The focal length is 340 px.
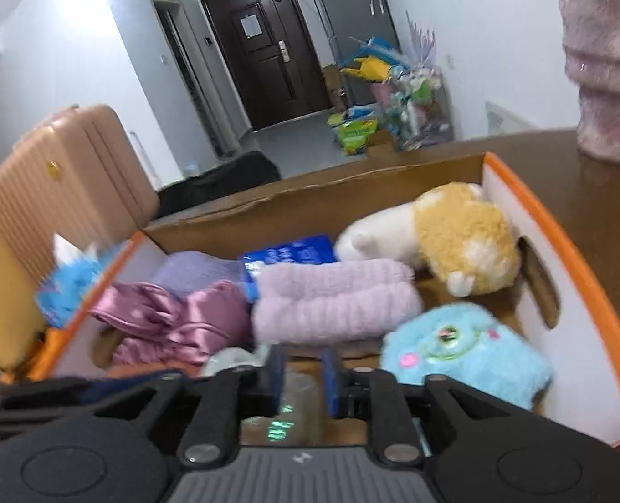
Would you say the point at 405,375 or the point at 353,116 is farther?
the point at 353,116

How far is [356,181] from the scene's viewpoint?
25.8cm

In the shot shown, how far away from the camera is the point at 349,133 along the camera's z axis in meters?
2.507

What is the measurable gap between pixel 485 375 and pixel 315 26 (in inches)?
179.04

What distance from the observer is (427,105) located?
1.682 meters

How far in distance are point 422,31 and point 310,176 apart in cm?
179.6

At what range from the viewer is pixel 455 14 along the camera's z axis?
3.571 feet

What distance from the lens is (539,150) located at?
357 mm

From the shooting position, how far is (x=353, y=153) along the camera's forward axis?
8.440 feet

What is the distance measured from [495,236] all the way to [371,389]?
0.405 feet

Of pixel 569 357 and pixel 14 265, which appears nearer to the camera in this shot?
pixel 569 357

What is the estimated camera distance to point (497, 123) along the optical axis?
3.564ft

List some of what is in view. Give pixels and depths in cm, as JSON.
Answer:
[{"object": "light blue furry plush", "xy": [463, 351], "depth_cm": 14.2}]

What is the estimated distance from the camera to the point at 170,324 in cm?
22.7

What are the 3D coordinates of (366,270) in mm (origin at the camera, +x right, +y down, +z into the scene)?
(35, 12, 207)

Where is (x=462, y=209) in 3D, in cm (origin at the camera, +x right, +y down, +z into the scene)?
(9.1, -2.6, 18.8)

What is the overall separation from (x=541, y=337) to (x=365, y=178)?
0.557 ft
